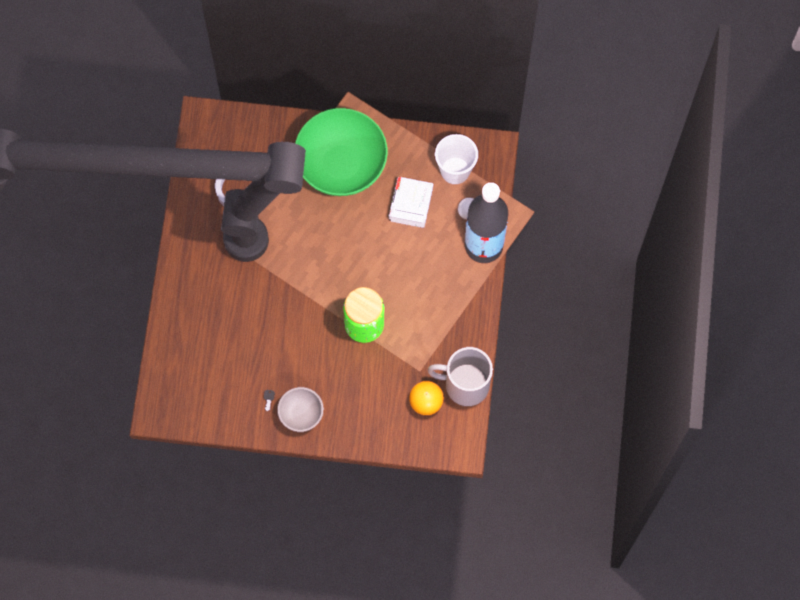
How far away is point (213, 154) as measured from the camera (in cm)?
363.4

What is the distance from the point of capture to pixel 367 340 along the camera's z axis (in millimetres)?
3955

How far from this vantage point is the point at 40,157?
367.5 cm

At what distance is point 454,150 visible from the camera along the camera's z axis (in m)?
4.057

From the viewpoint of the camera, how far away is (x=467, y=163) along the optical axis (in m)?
4.073

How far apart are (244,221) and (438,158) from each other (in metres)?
0.422

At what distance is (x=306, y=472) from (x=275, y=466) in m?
0.071

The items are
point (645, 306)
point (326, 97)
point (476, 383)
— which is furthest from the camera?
point (326, 97)

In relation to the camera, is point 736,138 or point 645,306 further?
point 736,138

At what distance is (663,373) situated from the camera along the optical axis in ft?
12.694

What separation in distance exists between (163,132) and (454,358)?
1.306 metres

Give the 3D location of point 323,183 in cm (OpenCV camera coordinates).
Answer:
(-15.0, -22.8, 405.6)

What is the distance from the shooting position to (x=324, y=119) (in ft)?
13.335

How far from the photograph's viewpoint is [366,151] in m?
4.081

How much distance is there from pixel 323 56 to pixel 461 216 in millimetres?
657

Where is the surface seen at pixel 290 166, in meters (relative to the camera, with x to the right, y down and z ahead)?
(-0.191, -0.233, 3.602)

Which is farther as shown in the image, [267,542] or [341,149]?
[267,542]
